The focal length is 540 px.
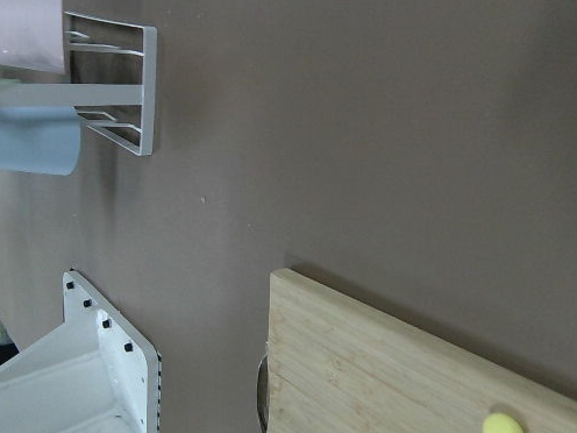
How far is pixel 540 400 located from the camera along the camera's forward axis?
0.912 feet

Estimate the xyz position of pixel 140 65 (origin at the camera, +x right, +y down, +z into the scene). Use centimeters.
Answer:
(-15.6, -15.9, 55.7)

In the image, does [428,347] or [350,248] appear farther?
[350,248]

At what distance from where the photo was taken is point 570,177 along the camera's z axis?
0.864 ft

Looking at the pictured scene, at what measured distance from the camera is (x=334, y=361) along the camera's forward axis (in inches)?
15.13

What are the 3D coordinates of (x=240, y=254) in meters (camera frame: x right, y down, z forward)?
(-0.043, 0.033, 0.478)

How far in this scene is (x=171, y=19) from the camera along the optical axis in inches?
19.69

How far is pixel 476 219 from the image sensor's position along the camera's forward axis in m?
0.304

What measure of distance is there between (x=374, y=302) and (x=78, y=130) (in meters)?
0.332

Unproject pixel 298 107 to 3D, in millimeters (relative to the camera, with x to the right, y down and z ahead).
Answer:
(7, -80, 394)

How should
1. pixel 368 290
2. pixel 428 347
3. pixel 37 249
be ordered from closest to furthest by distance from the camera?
1. pixel 428 347
2. pixel 368 290
3. pixel 37 249

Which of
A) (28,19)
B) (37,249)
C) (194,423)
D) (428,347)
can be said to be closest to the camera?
(428,347)

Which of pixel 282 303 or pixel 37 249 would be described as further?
pixel 37 249

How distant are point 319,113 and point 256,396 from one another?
0.266 m

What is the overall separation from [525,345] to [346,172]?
0.498 feet

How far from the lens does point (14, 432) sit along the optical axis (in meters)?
0.630

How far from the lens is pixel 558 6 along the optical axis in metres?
0.253

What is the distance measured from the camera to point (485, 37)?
0.282 metres

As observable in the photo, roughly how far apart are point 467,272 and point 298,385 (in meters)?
0.172

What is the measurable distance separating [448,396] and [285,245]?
168 mm

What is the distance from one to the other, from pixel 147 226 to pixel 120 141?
10.0 cm

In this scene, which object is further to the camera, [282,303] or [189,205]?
[189,205]

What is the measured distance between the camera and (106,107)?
0.621 meters
